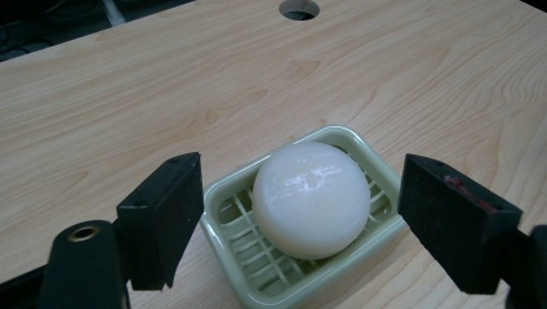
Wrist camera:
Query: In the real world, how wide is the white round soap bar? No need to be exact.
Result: ~6 cm.
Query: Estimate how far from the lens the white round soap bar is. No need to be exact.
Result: ~15 cm.
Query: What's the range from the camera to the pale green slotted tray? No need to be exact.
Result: ~16 cm.
